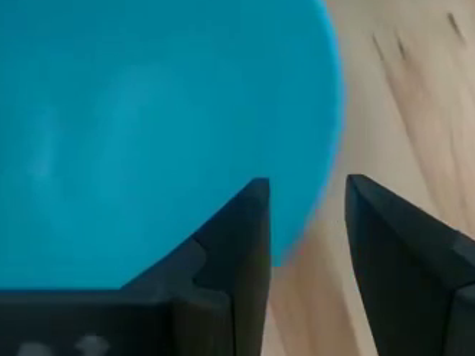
Question: A puck slides from the blue bowl near (x=111, y=77) horizontally toward the left border of the image. Will it go over the image's central vertical line?
Answer: no

Question: If you pull the blue bowl near (x=111, y=77) toward the centre of the photo, on which side of it are you, right or left?
Answer: right

